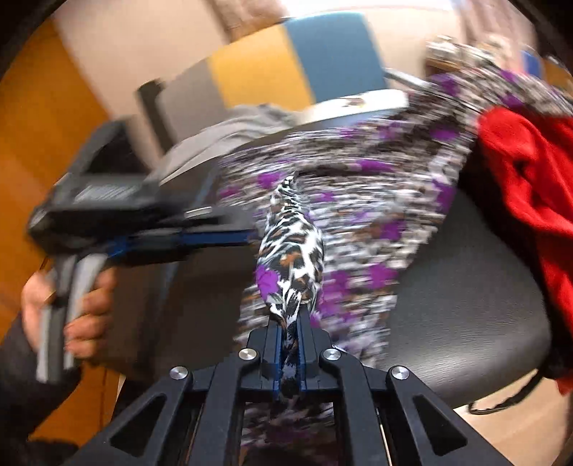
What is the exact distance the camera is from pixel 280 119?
88.4cm

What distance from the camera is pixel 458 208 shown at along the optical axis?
22.0 cm

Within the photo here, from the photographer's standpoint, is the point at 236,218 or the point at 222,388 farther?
the point at 236,218

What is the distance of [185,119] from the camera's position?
996 millimetres

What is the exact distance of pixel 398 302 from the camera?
7.19 inches

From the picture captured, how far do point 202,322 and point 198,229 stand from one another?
130 millimetres

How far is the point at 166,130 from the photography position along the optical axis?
3.547 ft

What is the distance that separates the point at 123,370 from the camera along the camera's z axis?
0.777 ft

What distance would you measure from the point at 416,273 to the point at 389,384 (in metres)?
0.17

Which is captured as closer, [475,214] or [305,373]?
[305,373]

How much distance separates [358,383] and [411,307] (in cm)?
14.9

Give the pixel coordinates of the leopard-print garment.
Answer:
(293, 251)

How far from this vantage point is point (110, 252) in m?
0.14

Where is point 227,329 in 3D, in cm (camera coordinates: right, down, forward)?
(-6.7, 10.8, 23.0)

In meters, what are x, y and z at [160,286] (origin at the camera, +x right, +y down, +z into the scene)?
(-0.212, 0.085, 0.324)

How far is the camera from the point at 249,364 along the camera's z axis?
7.1 centimetres

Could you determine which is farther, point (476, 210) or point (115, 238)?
point (476, 210)

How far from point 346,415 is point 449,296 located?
0.601 ft
